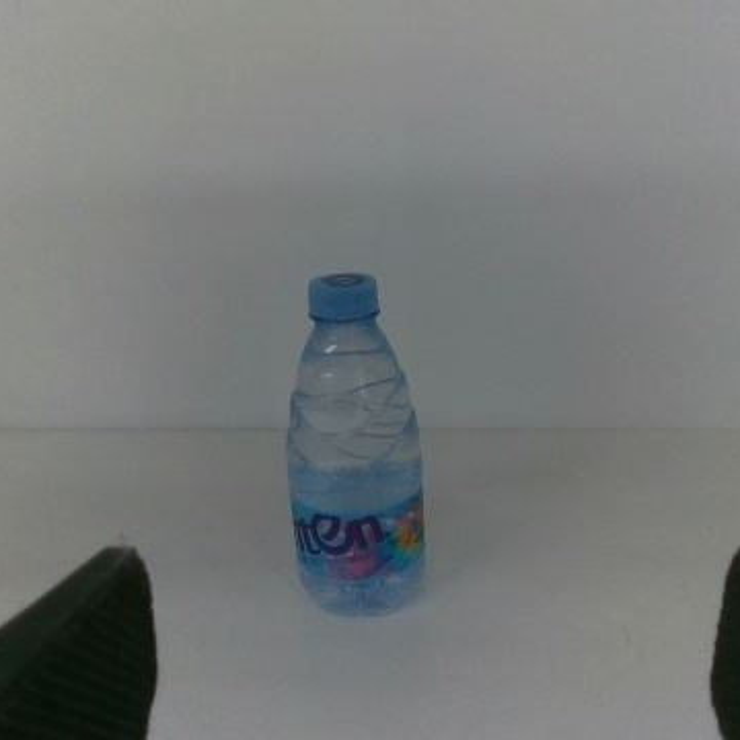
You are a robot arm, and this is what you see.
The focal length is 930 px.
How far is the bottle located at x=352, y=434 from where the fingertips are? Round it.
31 cm.
